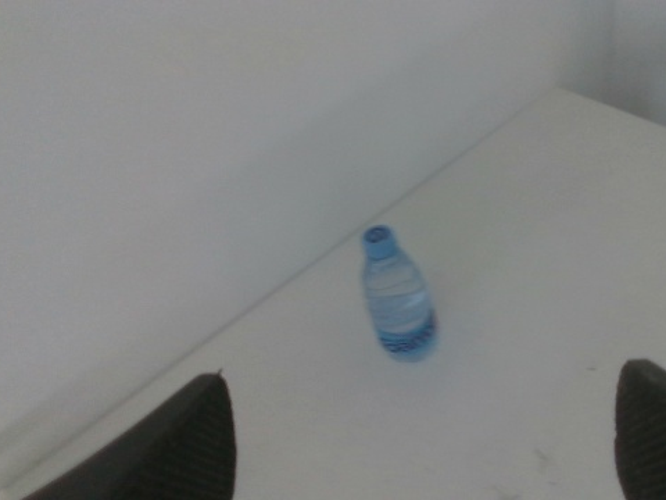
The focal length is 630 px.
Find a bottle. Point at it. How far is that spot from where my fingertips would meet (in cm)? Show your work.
Where the fingertips would meet: pixel (427, 414), depth ≈ 11.9 cm
Bottle: pixel (396, 290), depth ≈ 58.0 cm
Ahead = object depth - fingertip depth = 58.0 - 11.9 = 46.1 cm
Right of the fingertips ≈ -1.3 cm
Down from the fingertips ≈ 0.7 cm
Straight-line distance = sqrt(ahead^2 + right^2 + down^2) = sqrt(46.1^2 + (-1.3)^2 + 0.7^2) = 46.1 cm
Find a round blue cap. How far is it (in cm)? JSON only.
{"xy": [380, 242], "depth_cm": 54.7}
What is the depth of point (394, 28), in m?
0.710
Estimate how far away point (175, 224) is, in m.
0.642
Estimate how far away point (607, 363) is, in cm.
61.7
